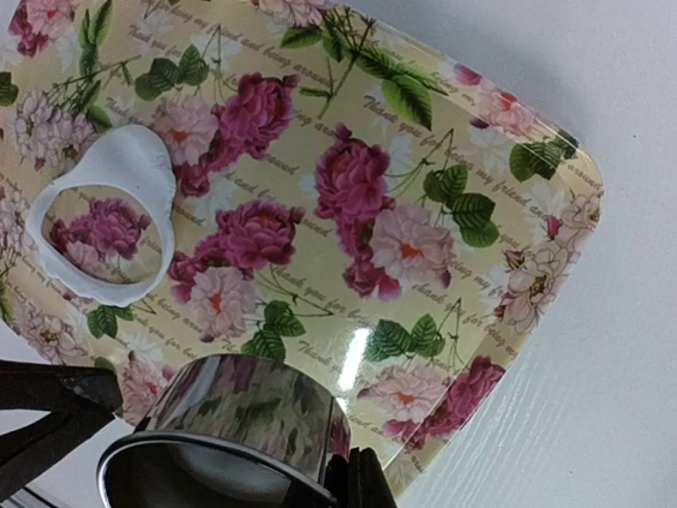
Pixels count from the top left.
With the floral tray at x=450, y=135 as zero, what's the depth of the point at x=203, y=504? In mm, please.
-54
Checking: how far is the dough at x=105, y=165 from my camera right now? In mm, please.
163
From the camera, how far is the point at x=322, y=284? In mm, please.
167
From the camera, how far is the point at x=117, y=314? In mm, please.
183
